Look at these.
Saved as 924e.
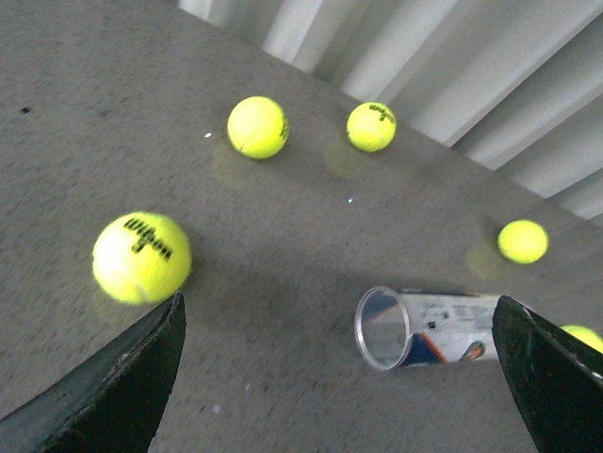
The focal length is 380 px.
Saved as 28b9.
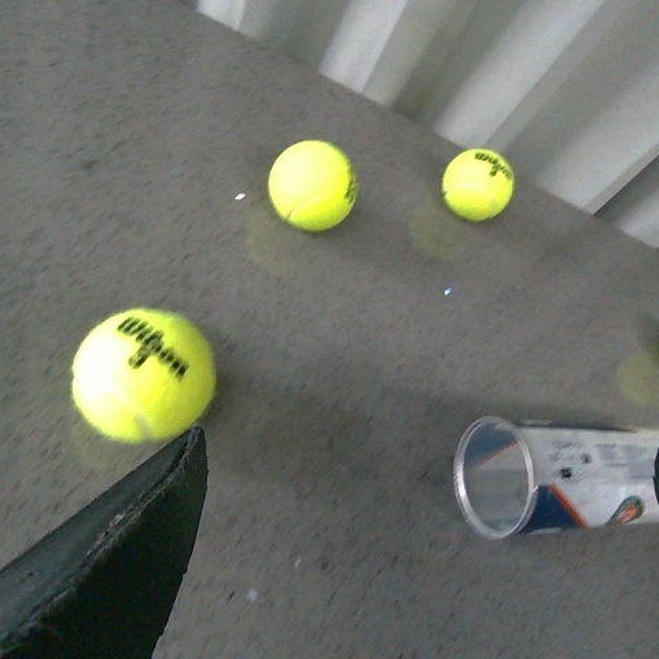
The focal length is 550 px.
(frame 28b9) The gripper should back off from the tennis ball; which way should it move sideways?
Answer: right
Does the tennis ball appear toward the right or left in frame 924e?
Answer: left
